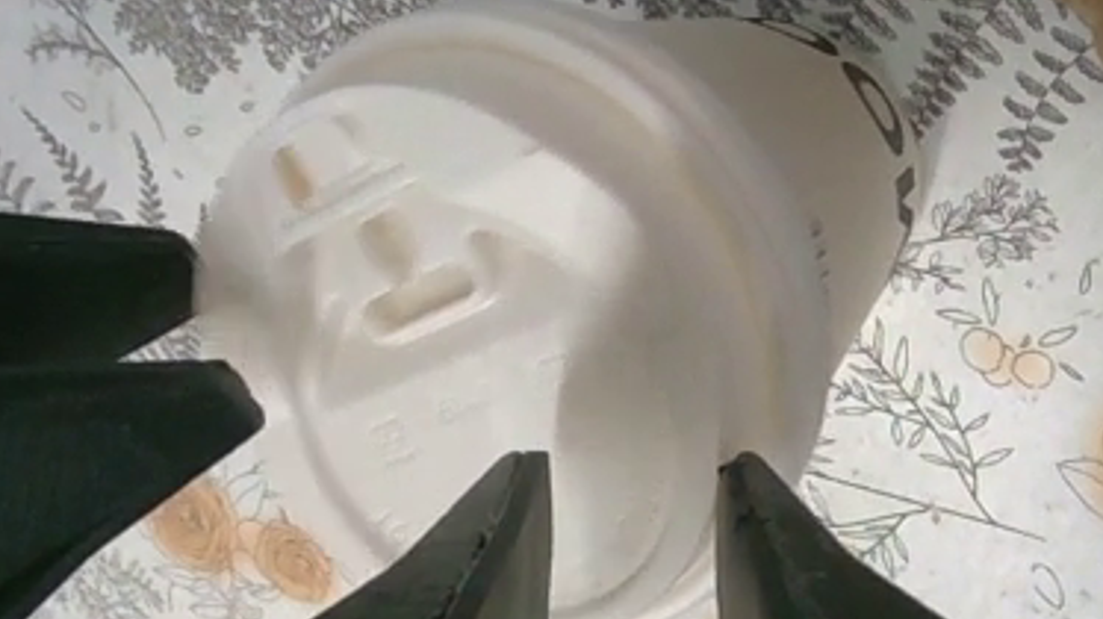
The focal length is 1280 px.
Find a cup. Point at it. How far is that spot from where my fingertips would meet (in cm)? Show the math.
Where the fingertips would meet: at (630, 463), depth ~ 14.9 cm
Cup: at (558, 219), depth ~ 14.6 cm
Ahead = object depth - fingertip depth = 14.6 - 14.9 = -0.3 cm
Right of the fingertips ~ -0.8 cm
Down from the fingertips ~ -2.8 cm
Distance = sqrt(ahead**2 + right**2 + down**2) = sqrt((-0.3)**2 + (-0.8)**2 + (-2.8)**2) = 2.9 cm
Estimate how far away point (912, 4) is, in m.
0.243
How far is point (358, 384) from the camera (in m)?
0.173
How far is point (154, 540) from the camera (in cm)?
40.4
